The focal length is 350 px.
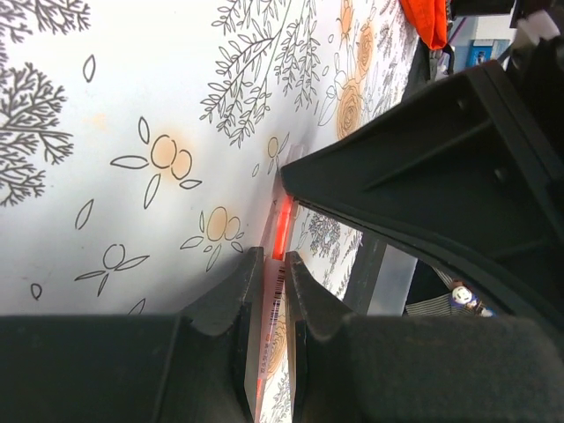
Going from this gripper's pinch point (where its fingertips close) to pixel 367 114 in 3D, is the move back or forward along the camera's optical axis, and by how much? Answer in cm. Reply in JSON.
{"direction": "forward", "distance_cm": 9.6}

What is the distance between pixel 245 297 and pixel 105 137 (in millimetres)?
53

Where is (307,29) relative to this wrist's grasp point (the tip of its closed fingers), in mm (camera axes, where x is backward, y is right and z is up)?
(-1, 16, 99)

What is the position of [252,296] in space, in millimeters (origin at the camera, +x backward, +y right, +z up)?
(-98, -6, -23)

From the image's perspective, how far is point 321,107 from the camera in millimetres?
178

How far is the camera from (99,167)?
82 millimetres

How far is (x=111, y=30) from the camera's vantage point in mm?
77

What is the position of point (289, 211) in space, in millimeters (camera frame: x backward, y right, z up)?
(-157, 7, 2)

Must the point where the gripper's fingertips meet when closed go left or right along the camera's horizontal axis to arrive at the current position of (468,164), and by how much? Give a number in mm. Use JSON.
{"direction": "right", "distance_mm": 68}

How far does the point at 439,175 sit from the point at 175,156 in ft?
0.29

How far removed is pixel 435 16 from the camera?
26.7cm

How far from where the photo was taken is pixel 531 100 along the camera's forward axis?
0.346ft

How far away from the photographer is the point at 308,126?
0.562ft

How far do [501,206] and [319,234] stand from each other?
11.7 cm

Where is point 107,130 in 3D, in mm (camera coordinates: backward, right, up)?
(-82, -40, 20)

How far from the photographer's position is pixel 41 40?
6.6 centimetres

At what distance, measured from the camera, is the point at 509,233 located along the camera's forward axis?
0.10 metres

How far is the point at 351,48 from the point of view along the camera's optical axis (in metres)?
0.20

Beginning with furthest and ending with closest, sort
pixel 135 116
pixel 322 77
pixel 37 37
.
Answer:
pixel 322 77 > pixel 135 116 > pixel 37 37

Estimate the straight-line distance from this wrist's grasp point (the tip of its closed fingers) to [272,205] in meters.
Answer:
0.02

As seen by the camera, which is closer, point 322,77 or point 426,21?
point 322,77

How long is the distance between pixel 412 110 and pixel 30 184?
12.0 centimetres

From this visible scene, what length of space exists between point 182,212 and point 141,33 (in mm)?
51

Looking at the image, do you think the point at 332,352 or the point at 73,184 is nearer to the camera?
the point at 332,352

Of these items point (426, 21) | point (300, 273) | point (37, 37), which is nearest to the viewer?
point (37, 37)

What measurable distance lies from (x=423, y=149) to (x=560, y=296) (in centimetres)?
6.2

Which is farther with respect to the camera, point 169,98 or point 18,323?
point 169,98
